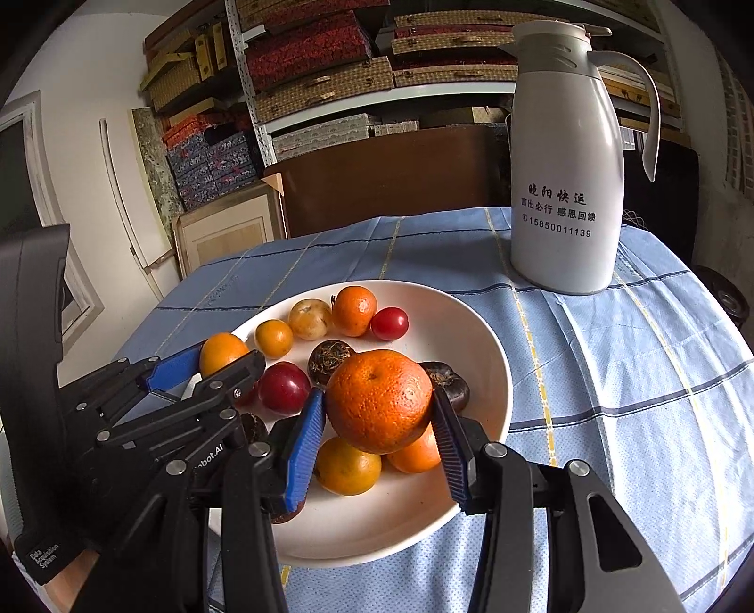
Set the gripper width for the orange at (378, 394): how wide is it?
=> 4.2 centimeters
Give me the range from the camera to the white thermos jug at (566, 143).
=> 18.7 centimeters
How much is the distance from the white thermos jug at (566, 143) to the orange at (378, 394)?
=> 26.9 centimeters
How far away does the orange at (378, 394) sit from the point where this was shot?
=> 10.7 centimeters
